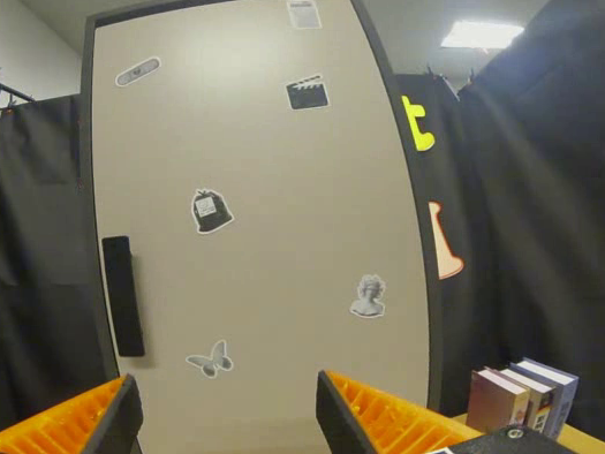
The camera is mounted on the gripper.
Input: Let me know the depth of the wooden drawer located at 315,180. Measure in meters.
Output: Not found
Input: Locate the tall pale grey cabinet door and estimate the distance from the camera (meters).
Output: 269,251, 0.374 metres
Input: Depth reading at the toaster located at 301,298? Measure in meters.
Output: Not in the image
